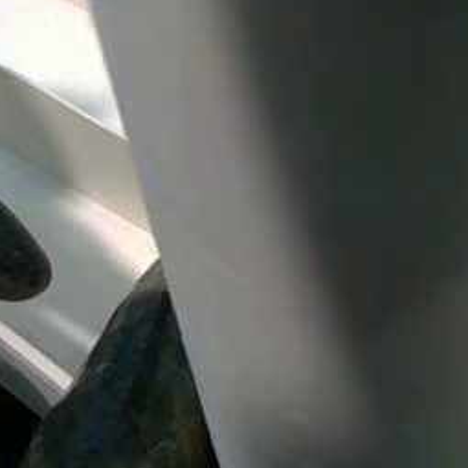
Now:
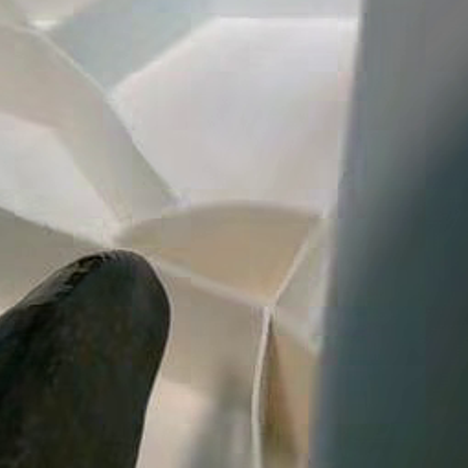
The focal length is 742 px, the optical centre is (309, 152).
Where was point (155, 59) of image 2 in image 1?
out of view
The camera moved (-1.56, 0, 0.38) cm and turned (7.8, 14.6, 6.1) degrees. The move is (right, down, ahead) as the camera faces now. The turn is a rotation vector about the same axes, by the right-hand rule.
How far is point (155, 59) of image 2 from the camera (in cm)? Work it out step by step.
Same point in image 1: out of view, so can't triangulate
Depth by eye ~ 23.0 cm
